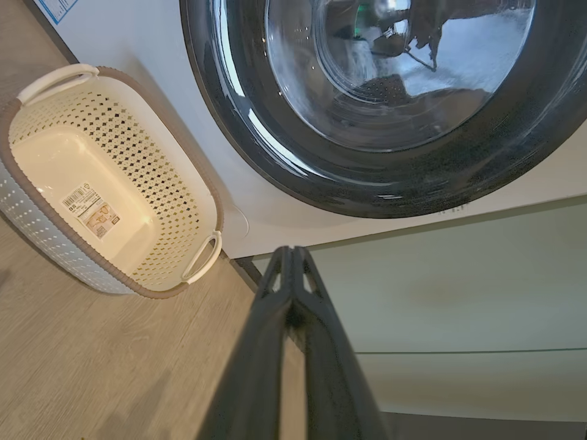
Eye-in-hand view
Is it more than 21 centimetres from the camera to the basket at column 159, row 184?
yes
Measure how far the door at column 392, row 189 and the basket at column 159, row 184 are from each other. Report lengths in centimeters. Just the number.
39.1
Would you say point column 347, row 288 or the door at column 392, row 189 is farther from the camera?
point column 347, row 288
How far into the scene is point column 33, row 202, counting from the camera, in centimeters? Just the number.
30.4
